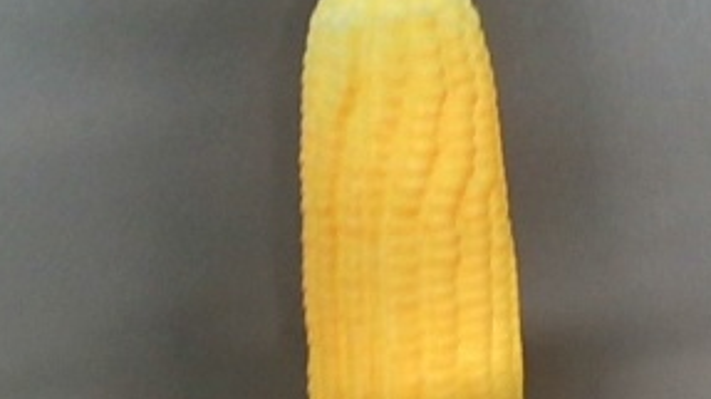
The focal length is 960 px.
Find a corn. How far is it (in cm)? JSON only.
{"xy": [407, 254], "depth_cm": 20.7}
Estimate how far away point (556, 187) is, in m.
0.239
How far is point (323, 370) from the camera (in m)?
0.220
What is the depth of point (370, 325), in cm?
21.1
